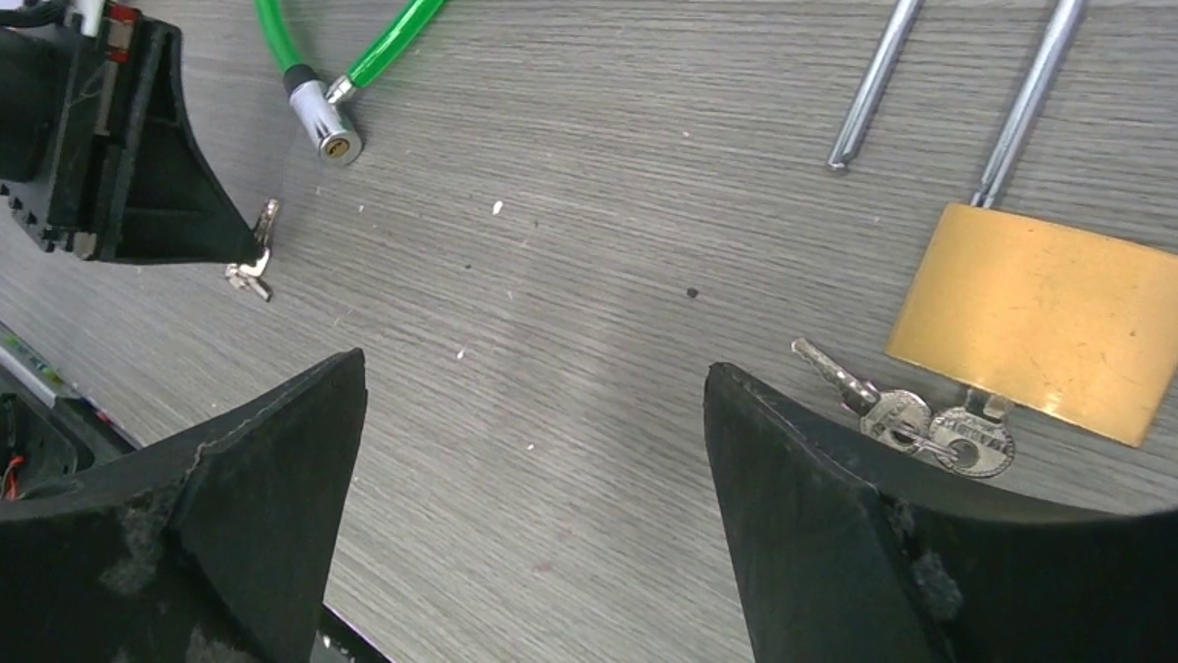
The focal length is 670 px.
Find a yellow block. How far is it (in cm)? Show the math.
Location: (1045, 309)
Edge pixels: (1015, 401), (1079, 231)
Span in pixels = sqrt((1079 - 1015)^2 + (401 - 231)^2) = 182 px
Real span: about 4.4 cm
Distance from the camera = focal length * real span / span in pixels = 670 * 4.4 / 182 = 16.2 cm
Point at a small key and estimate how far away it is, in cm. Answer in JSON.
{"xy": [891, 410], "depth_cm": 18.8}
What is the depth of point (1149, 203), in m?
0.165
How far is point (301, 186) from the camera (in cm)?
34.3
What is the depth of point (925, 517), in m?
0.063
